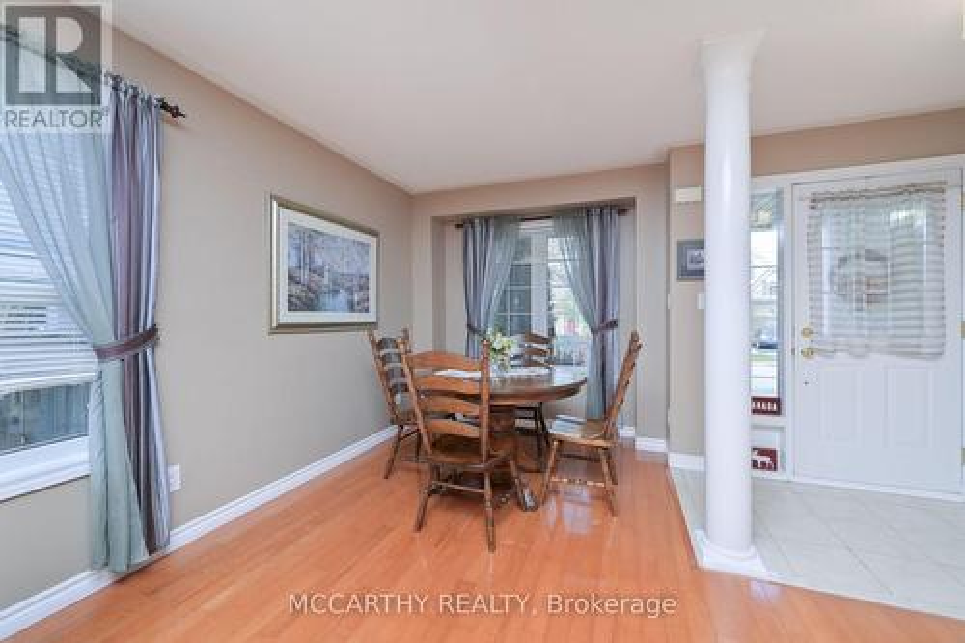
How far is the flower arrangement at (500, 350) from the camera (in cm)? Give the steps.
Opposite edges: (494, 329), (503, 371)
Real size ~ 32.6 cm
Apparent size = sqrt((503 - 494)**2 + (371 - 329)**2) = 43 px
Focal length ~ 390 px
Distance = focal length * real size / apparent size = 390 * 32.6 / 43 = 295.7 cm
